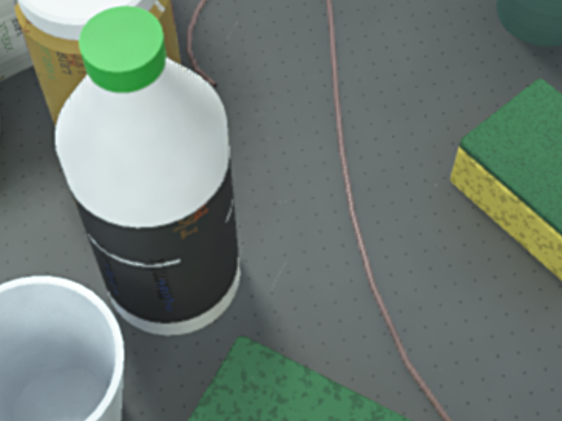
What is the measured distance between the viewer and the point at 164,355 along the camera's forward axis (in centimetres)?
50.2

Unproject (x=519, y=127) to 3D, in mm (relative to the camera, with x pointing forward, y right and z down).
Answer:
(519, 121, -43)

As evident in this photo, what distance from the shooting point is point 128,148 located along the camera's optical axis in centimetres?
37.7

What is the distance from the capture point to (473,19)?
0.605 metres

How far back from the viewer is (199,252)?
44.2 centimetres

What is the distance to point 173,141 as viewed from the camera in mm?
382

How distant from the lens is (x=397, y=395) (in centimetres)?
49.2

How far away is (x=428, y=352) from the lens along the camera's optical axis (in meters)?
0.503

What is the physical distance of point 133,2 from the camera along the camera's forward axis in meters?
0.451

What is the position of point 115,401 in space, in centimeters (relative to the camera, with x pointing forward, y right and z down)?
(42.5, -7.0, 8.1)

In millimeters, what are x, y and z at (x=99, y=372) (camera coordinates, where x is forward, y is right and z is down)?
(485, -87, 78)

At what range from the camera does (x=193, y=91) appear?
1.282 ft
